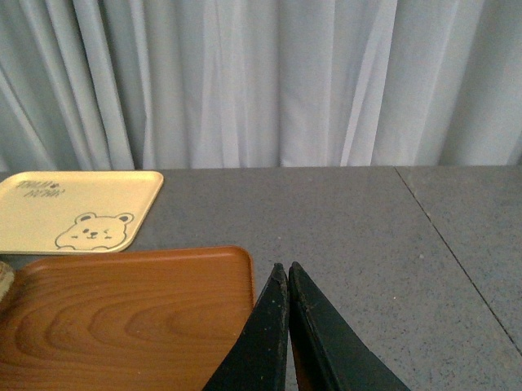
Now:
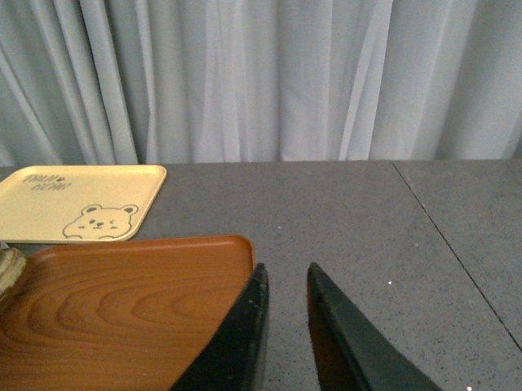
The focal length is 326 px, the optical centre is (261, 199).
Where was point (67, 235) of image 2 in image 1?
[59, 246]
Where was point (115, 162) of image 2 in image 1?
[111, 168]
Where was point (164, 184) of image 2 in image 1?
[161, 191]
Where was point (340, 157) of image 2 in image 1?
[342, 163]
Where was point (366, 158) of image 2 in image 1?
[369, 164]
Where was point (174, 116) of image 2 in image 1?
[171, 121]
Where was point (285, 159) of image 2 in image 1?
[285, 165]
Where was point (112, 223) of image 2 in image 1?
[106, 233]
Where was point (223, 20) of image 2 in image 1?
[221, 23]
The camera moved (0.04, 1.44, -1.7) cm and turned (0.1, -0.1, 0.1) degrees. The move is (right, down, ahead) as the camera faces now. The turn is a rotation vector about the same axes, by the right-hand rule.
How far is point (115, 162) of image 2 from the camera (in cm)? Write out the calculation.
Same point in image 1: (111, 168)
Lens distortion: small
Corrected for the turn = (111, 168) rotated by (-0.1, 0.1, -0.1) degrees = (112, 169)
Shift in y = 169 - 162 = 7 px, too small to triangulate
Estimated depth: about 69.4 cm
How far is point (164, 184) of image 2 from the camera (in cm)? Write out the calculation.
Same point in image 1: (161, 191)
Lens distortion: small
Corrected for the turn = (161, 191) rotated by (-0.1, 0.1, -0.1) degrees = (162, 192)
Shift in y = 192 - 184 = 8 px, too small to triangulate
Estimated depth: about 61.8 cm
